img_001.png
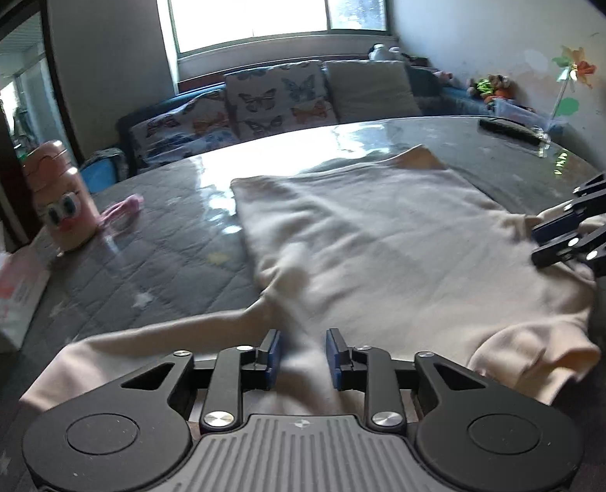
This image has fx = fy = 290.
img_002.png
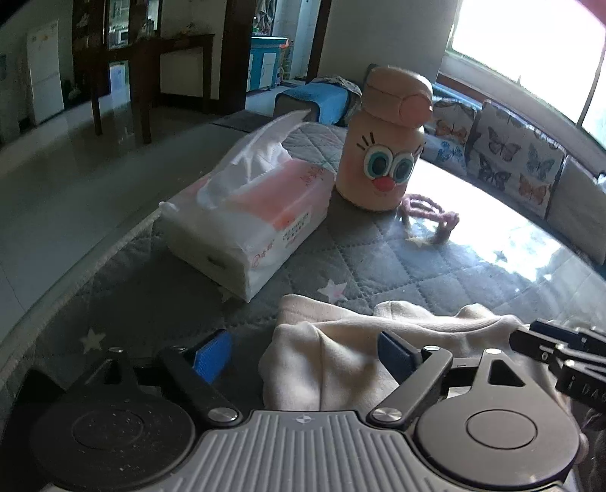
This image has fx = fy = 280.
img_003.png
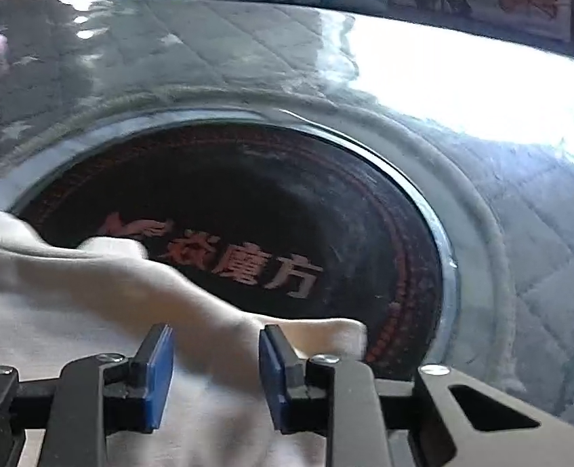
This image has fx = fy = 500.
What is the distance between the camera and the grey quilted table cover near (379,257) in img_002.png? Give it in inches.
10 in
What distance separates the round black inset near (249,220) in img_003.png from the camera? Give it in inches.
9 in
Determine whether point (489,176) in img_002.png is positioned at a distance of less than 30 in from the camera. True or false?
False
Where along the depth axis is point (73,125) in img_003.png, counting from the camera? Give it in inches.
12 in
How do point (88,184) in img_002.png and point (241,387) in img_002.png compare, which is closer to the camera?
Point (241,387) in img_002.png
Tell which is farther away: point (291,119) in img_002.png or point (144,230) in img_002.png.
Point (144,230) in img_002.png
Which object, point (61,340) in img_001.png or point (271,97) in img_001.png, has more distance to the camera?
Point (271,97) in img_001.png
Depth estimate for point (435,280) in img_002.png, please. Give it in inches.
10 in
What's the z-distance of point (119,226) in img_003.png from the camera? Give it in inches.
9 in
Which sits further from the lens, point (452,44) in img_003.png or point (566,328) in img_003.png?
Point (452,44) in img_003.png
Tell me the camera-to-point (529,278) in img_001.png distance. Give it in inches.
7 in
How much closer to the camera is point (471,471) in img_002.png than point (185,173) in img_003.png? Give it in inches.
9 in
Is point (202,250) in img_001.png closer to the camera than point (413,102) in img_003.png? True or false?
True
